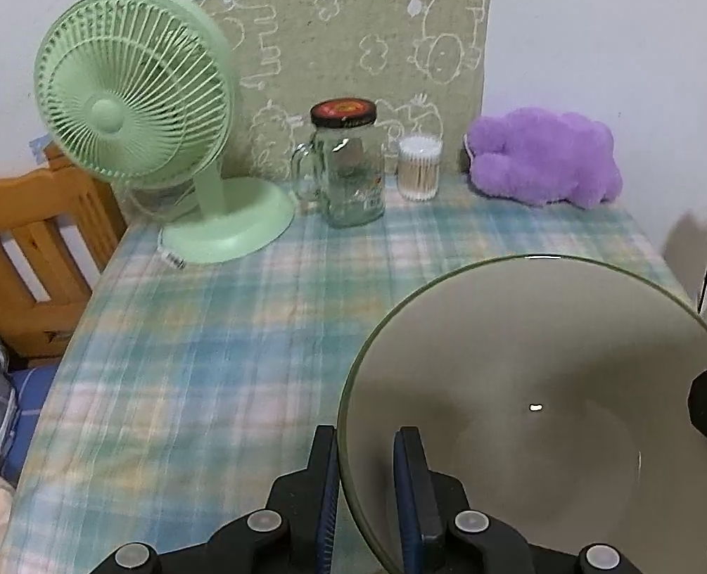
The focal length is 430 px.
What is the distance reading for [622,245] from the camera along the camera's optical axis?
1.547ft

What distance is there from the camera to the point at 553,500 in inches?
5.15

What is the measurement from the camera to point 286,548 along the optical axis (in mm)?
70

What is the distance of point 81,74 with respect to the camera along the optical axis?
11.07 inches

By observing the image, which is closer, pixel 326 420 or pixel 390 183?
pixel 326 420

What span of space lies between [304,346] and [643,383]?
0.296 m

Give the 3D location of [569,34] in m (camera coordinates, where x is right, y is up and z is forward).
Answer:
(0.286, 0.349, 0.460)

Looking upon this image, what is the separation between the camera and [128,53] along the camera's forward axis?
27.4 centimetres

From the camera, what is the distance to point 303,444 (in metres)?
0.311

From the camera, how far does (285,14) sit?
0.454m

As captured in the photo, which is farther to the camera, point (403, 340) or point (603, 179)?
point (603, 179)

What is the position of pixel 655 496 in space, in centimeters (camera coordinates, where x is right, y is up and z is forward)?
(10.3, -6.9, 10.7)

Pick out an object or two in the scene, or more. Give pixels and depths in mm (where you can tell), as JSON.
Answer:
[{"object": "purple plush toy", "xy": [543, 158], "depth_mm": 500}, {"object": "large grey-green bowl", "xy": [536, 418], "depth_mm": 150}, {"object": "lidded glass jar", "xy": [346, 165]}, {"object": "cotton swab tub", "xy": [420, 169], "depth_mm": 518}, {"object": "green fan", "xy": [135, 95], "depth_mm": 300}, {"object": "table", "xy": [219, 341], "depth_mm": 392}]

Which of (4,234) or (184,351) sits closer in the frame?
(184,351)

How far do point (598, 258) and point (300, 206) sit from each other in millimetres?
379

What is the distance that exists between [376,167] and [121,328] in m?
0.329

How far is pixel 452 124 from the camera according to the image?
564mm

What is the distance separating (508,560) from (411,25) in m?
0.558
